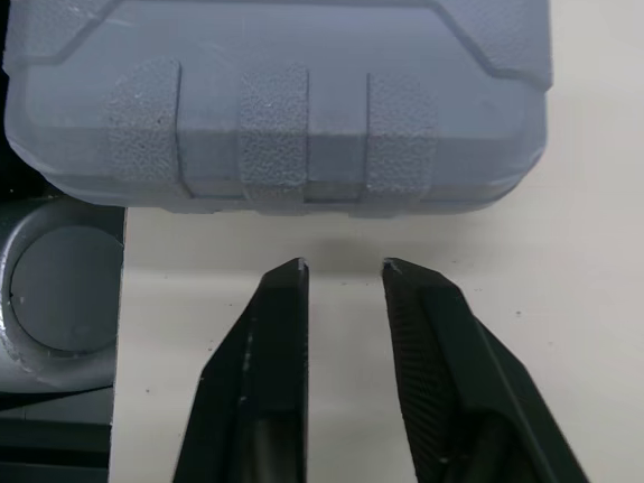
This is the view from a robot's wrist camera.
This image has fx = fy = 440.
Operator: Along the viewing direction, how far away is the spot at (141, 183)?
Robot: approximately 9.1 cm
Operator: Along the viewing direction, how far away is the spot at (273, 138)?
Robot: approximately 8.5 cm
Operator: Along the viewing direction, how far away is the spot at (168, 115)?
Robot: approximately 8.4 cm
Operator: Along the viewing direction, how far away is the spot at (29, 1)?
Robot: approximately 8.8 cm
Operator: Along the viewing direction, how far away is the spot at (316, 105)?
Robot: approximately 8.5 cm
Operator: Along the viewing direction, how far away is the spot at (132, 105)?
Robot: approximately 8.5 cm
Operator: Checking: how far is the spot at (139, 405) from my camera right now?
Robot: approximately 12.4 cm
